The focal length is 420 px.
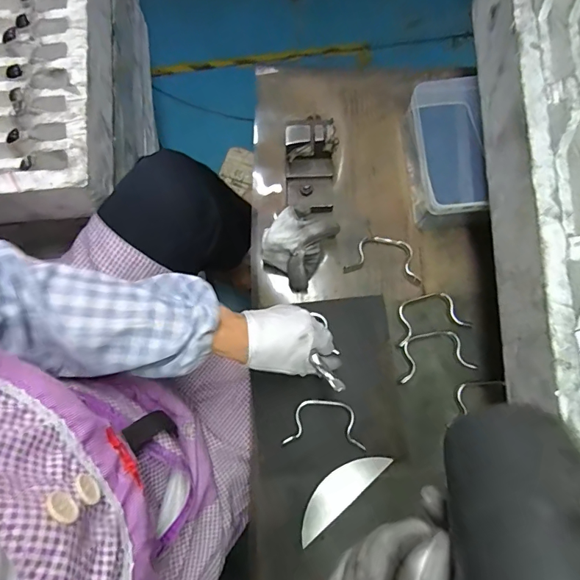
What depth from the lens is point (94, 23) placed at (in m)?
0.507

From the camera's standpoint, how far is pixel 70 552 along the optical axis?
0.210 metres

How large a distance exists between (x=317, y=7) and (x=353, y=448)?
69.97 inches

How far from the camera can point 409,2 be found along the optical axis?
1650 mm

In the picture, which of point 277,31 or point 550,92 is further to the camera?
point 277,31

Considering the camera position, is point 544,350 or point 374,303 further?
point 374,303

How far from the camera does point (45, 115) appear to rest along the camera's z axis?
0.460 metres

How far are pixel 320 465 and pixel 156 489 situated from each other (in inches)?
7.50

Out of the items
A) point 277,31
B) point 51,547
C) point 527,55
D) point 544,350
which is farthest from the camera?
point 277,31

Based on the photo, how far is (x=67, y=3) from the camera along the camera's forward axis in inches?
19.35

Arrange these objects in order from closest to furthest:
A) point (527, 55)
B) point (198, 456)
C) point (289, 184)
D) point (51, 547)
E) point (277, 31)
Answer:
point (51, 547)
point (527, 55)
point (198, 456)
point (289, 184)
point (277, 31)

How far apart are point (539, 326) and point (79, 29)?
587 mm

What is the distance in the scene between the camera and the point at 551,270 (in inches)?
15.03

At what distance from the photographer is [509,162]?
449 millimetres

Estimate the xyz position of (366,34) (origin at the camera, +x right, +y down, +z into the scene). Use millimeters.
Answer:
(306, -1027, 1702)

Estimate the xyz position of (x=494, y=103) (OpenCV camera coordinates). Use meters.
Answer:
(0.227, -0.207, 0.473)

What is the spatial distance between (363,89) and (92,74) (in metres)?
0.373

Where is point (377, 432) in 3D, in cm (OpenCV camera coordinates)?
(10.7, 17.5, 51.5)

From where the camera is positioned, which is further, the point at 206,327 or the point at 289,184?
the point at 289,184

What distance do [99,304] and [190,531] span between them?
0.300 meters

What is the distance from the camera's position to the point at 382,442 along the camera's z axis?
0.510 metres

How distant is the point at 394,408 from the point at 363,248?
0.210 metres

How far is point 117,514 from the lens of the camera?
26.5 centimetres
